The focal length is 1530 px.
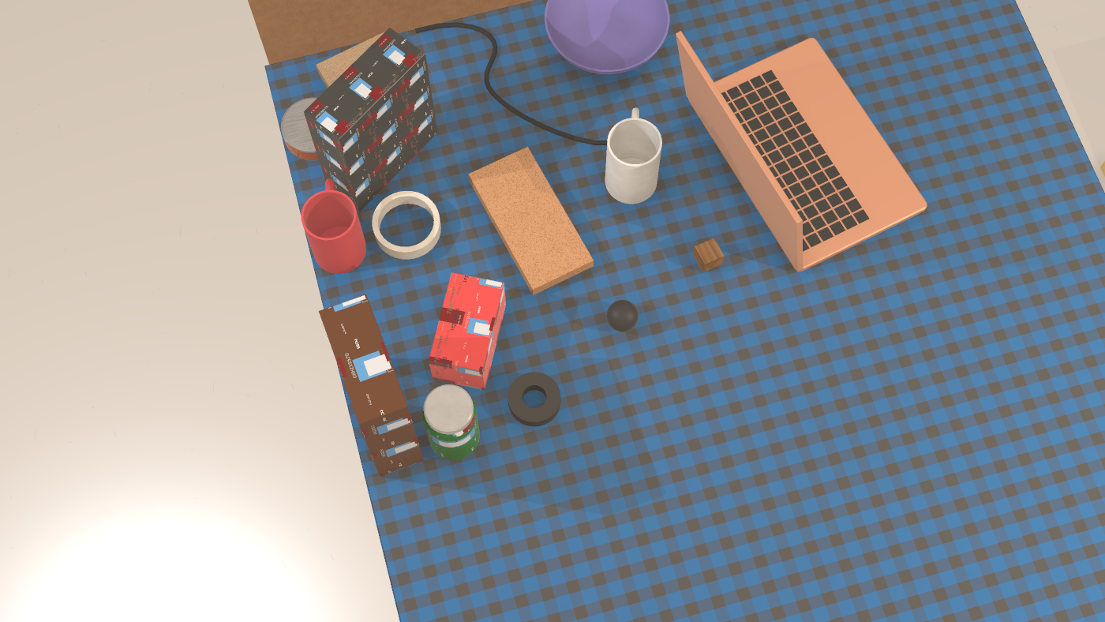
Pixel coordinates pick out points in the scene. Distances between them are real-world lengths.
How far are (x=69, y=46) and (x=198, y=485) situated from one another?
3.368 ft

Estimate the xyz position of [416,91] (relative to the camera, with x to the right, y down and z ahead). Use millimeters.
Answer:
(-178, -288, 2001)

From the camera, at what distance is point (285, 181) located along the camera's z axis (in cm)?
312.7

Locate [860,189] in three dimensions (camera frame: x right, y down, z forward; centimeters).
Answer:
(42.3, -16.6, 209.7)

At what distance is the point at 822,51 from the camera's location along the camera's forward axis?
2.179 meters

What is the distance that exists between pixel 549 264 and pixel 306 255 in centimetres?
113.0

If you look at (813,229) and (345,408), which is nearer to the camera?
(813,229)

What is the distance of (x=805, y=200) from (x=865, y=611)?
1.841 feet

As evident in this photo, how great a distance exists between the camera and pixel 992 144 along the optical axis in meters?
2.136

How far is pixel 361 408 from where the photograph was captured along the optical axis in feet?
5.782

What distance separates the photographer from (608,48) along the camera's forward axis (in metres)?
2.192

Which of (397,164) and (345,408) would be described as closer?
(397,164)

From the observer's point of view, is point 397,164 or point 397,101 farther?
point 397,164

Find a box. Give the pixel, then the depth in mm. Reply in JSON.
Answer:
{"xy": [372, 384], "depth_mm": 1773}

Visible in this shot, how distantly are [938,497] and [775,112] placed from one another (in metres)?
0.580

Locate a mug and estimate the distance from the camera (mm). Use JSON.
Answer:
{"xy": [333, 222], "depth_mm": 2074}

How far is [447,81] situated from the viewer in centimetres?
217.8

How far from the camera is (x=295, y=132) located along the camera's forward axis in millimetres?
2109

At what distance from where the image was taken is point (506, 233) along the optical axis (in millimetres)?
2065
